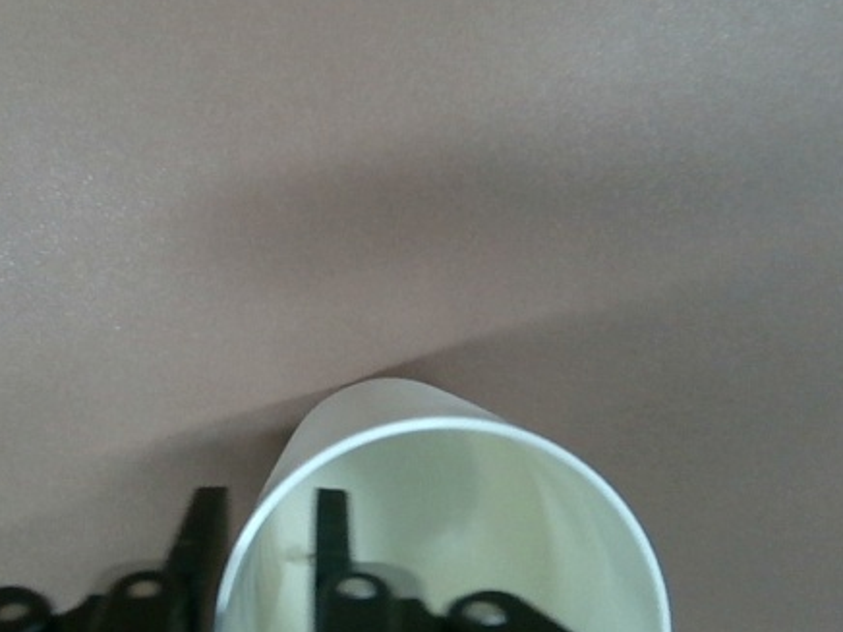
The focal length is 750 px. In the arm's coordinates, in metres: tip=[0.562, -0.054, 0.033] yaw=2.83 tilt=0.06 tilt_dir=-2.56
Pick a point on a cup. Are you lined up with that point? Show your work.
Cup: pixel (466, 501)
Going straight down, the gripper lands at: (268, 552)
Offset right in the picture ≈ 0.052 m
Offset up in the picture ≈ 0.000 m
Picture right, in the arm's axes = (cos(yaw), sin(yaw)) = (cos(2.83), sin(2.83)) = (-0.952, 0.307)
Picture up, in the arm's axes = (-sin(yaw), cos(yaw)) = (-0.307, -0.952)
Move = offset right × picture right + offset up × picture up = 0.052 × (-0.952, 0.307) + 0.000 × (-0.307, -0.952) = (-0.050, 0.016) m
Goal = tip + move = (0.562, -0.054) + (-0.050, 0.016) = (0.512, -0.038) m
Distance to move = √((-0.050)² + 0.016²) = 0.052 m
Lined up (within 0.02 m)? 0.052 ≥ 0.02, so no
